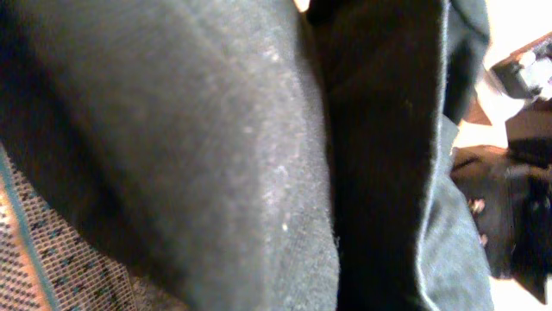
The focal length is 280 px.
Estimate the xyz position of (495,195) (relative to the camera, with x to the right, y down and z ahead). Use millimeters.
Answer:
(116, 21, 147)

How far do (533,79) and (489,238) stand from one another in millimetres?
85

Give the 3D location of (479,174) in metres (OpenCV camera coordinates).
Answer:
(0.110, 0.010, 0.150)

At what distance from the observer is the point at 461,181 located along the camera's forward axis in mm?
156

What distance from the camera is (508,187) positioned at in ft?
0.47

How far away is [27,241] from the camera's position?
3.57 inches

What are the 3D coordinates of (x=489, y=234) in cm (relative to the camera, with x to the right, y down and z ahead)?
(11.7, 4.3, 15.3)

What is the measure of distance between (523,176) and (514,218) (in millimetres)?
22

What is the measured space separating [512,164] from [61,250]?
20.7 cm

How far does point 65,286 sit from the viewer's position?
3.85 inches

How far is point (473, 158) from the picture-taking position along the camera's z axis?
16.5 centimetres

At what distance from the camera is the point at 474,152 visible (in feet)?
0.56

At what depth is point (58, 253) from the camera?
0.318 ft

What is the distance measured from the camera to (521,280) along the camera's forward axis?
14.7 cm

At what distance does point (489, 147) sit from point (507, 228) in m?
0.06

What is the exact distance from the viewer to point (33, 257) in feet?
0.30

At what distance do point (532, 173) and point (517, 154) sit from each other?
0.82 inches
